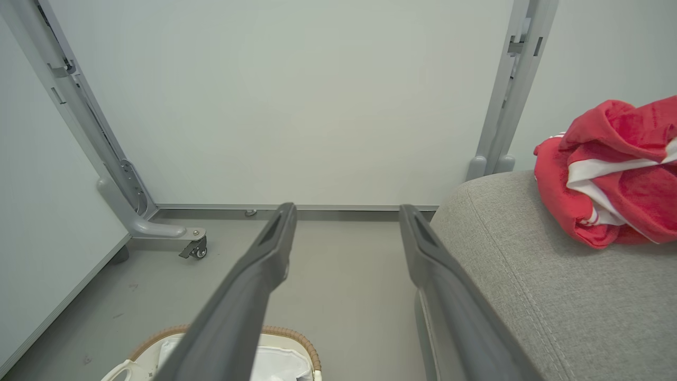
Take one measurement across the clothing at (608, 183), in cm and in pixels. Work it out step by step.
Real size ≈ 13.0 cm
Edge pixels: (603, 102), (613, 243)
Size in pixels = √((613 − 603)² + (243 − 102)²) = 141 px
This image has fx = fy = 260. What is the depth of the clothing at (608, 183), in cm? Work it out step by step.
Distance = focal length × real size ÷ size in pixels = 260 × 13.0 ÷ 141 = 24.0 cm
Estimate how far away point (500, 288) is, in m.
0.26
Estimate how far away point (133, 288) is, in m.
0.65
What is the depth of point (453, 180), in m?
0.68
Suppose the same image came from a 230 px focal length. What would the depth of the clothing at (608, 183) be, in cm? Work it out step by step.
Distance = focal length × real size ÷ size in pixels = 230 × 13.0 ÷ 141 = 21.2 cm
